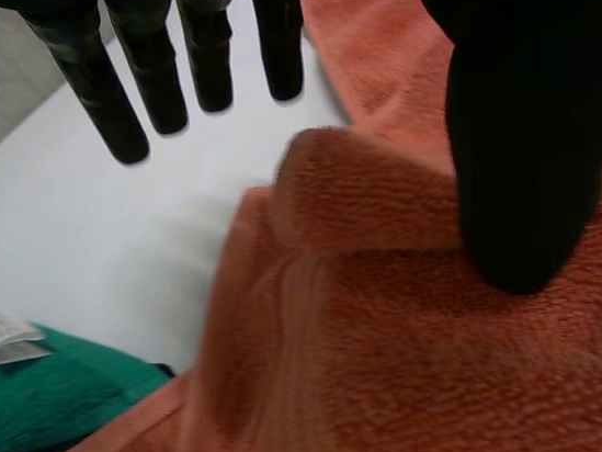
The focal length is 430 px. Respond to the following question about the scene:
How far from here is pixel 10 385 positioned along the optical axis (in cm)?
14.6

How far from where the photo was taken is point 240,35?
456mm

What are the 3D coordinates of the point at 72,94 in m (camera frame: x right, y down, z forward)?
(-0.288, -0.165, 0.533)

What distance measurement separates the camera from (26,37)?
52.8 centimetres

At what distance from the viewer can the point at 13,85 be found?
0.528 m

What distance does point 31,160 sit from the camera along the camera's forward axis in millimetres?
467

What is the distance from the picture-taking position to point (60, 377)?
0.151 m

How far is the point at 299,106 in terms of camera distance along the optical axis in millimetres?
351

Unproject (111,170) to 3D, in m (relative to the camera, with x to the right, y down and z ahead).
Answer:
(-0.179, -0.052, 0.400)

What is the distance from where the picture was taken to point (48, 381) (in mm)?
149

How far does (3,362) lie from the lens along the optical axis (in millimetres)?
155
